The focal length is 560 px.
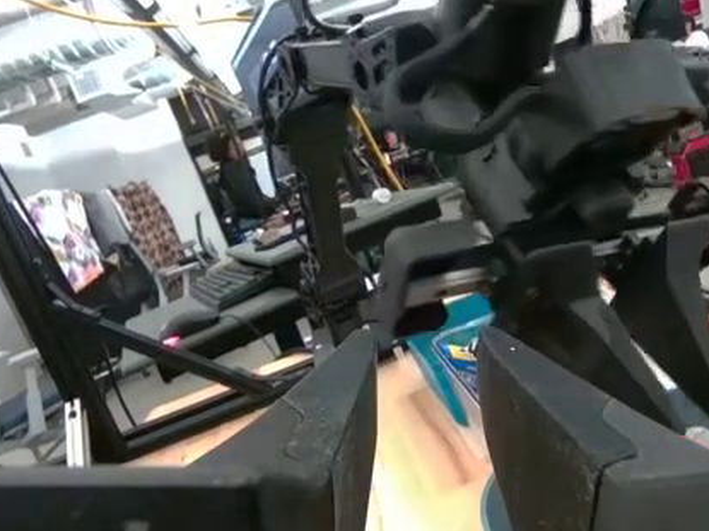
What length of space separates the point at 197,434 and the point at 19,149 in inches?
167.92

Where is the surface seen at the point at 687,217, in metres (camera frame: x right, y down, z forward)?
(0.148, -0.021, 0.237)

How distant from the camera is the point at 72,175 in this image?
169.64 inches

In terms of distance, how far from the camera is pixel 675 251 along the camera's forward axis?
8.71 inches

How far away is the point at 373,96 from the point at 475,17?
93 millimetres

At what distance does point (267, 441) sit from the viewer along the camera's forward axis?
64 millimetres

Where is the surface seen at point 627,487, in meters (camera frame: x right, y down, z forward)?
(0.027, 0.022, 0.054)

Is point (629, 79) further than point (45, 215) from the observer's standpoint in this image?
No

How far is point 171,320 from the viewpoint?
3.715ft

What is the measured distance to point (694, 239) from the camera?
0.738ft

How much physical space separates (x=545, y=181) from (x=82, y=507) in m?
0.22

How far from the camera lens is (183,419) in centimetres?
79.7

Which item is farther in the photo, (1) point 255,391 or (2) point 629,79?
(1) point 255,391

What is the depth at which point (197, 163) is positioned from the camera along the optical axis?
4569mm

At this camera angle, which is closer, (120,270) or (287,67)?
(287,67)

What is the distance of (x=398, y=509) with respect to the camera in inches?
17.99

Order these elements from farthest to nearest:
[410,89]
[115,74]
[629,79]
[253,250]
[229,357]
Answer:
[115,74]
[253,250]
[229,357]
[410,89]
[629,79]

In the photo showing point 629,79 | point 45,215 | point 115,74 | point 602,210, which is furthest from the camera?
point 115,74

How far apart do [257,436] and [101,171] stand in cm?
480.5

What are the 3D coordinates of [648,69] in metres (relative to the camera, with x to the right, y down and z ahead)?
(0.110, -0.074, 0.200)

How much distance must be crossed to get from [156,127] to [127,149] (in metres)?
0.29

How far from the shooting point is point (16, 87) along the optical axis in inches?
163.56

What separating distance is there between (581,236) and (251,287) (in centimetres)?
101.5
